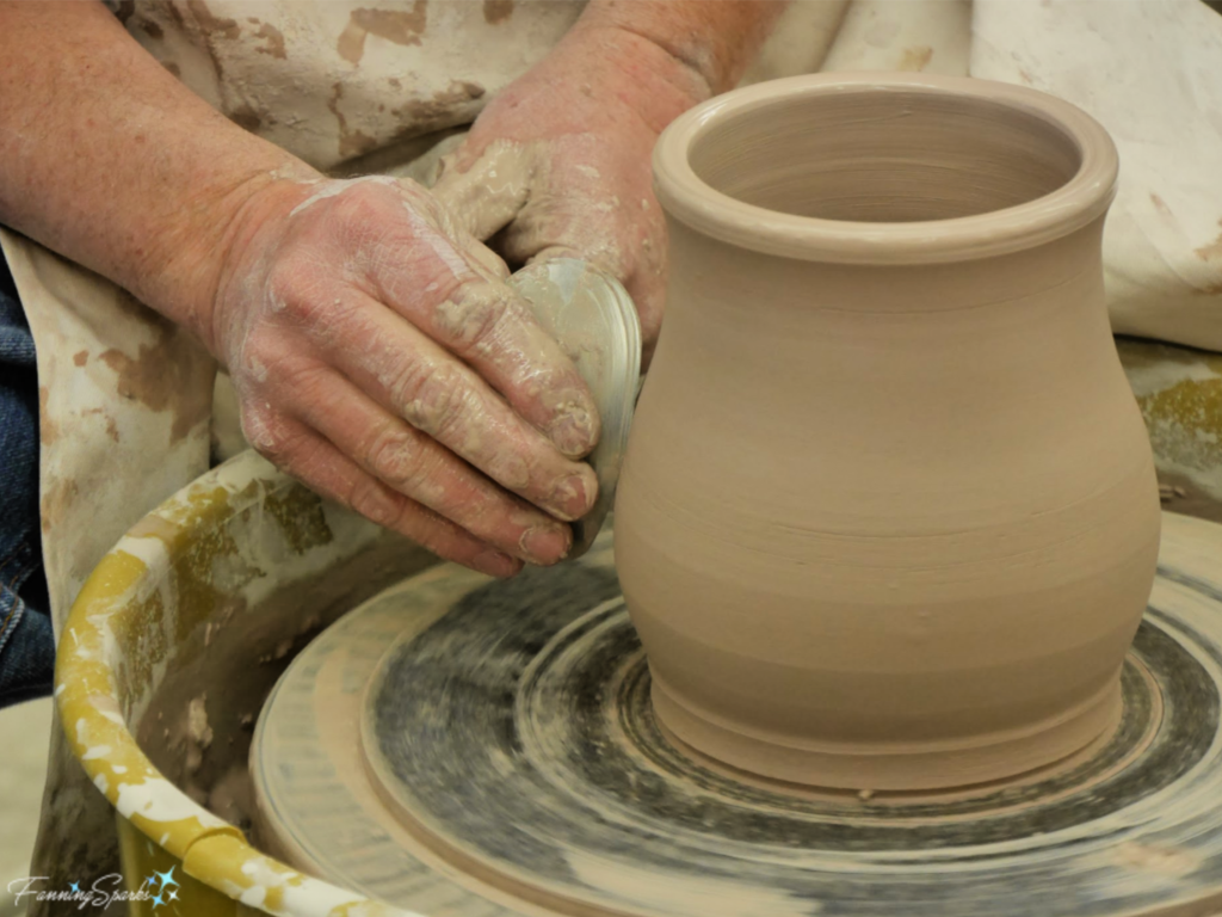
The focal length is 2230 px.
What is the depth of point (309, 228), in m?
0.75
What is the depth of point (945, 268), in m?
0.61
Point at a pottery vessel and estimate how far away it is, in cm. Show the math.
Pixel: (888, 437)
Endpoints: (883, 74), (888, 788)
Size in the image = sqrt((888 - 883)^2 + (788 - 74)^2) = 714 px
Actual size ≈ 20.5 cm
Depth = focal length * actual size / size in the image = 2230 * 20.5 / 714 = 64.0 cm
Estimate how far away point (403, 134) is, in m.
0.93
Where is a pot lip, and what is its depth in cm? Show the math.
Pixel: (887, 235)
Endpoints: (656, 180), (1115, 180)
Size in the image = 1115 - 656 = 459 px
Actual size ≈ 12.7 cm
Depth = focal length * actual size / size in the image = 2230 * 12.7 / 459 = 61.7 cm
